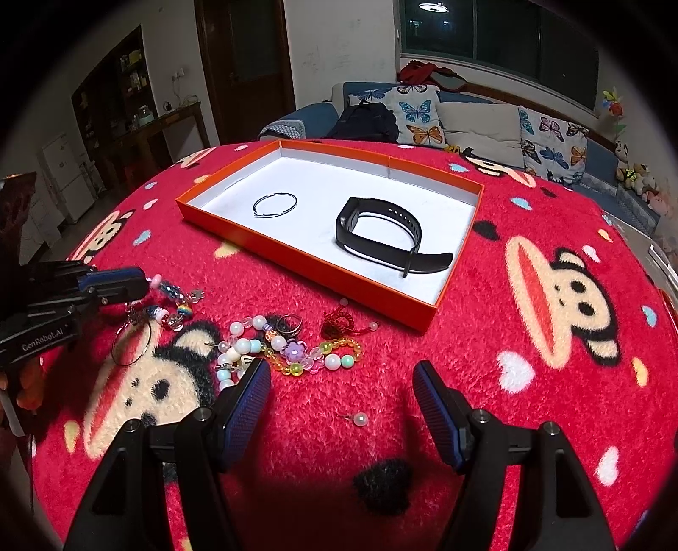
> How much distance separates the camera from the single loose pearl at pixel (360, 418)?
Its depth is about 13.0 centimeters.
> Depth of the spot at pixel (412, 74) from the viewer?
It's 126.8 centimeters away.
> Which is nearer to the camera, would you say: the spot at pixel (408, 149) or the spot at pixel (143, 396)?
The spot at pixel (143, 396) is closest.
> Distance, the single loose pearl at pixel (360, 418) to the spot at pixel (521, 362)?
Estimated: 11.7 centimeters.
